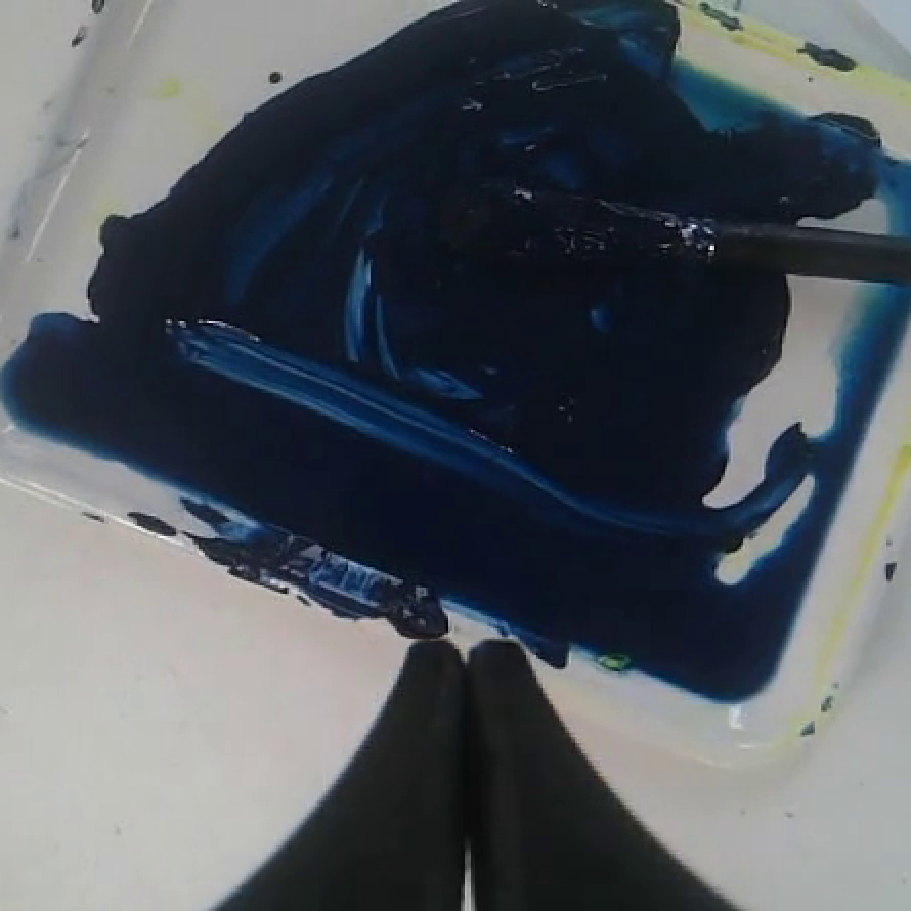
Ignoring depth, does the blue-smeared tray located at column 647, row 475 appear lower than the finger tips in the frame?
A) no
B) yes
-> A) no
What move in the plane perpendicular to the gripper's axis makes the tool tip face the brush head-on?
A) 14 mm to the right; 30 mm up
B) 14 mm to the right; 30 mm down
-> A) 14 mm to the right; 30 mm up
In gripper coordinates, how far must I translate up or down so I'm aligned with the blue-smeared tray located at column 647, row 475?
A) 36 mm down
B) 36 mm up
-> A) 36 mm down
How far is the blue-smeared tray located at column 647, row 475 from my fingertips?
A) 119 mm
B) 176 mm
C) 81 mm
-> B) 176 mm
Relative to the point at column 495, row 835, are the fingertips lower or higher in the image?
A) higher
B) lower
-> A) higher
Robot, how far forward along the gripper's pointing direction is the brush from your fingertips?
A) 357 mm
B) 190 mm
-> B) 190 mm
